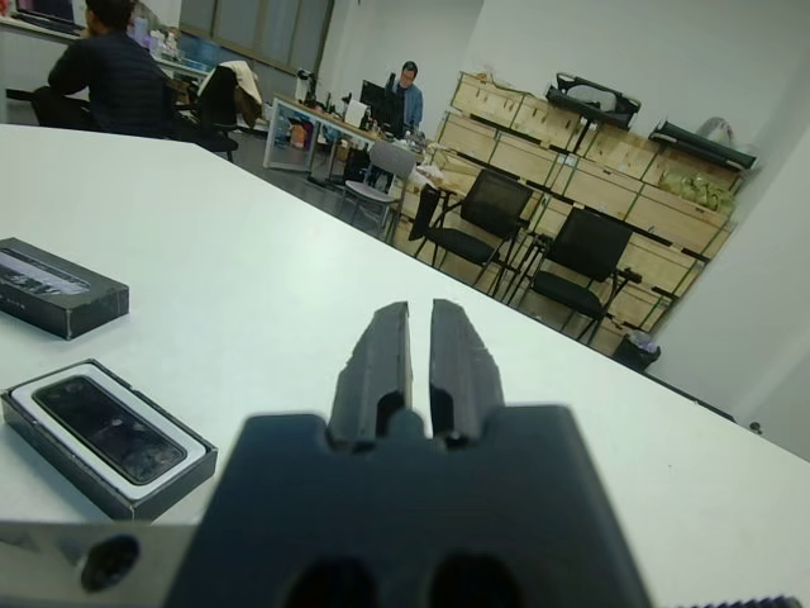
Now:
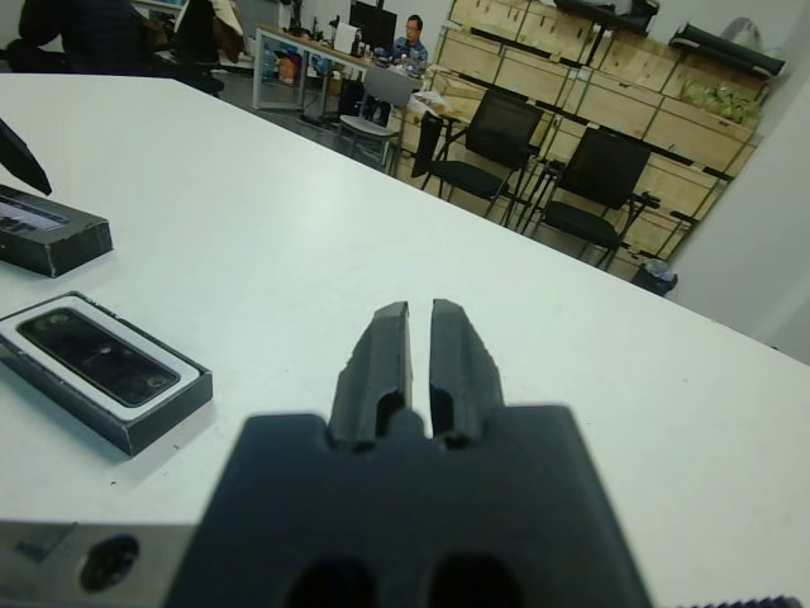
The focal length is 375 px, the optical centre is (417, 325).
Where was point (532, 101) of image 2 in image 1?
[522, 181]
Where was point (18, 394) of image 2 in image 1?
[25, 462]
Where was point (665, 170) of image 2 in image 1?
[645, 249]
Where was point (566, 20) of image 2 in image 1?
[556, 113]
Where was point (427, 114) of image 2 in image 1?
[426, 186]
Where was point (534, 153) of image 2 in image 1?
[524, 226]
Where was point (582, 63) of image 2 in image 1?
[570, 151]
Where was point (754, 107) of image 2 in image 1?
[729, 196]
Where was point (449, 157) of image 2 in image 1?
[445, 225]
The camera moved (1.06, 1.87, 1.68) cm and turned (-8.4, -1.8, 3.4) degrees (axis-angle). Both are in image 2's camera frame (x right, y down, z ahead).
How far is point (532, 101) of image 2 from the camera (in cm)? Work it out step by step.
In image 1: (522, 181)
Lens distortion: small
Corrected for the turn = (522, 181) rotated by (8.4, 1.8, -3.4) degrees = (532, 105)
Disparity in y = 105 − 101 = 4 px, too small to triangulate
Estimated depth ≈ 334.7 cm
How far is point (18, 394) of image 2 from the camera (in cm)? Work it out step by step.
In image 1: (25, 462)
Lens distortion: too large to triangulate
Estimated depth ≈ 18.6 cm
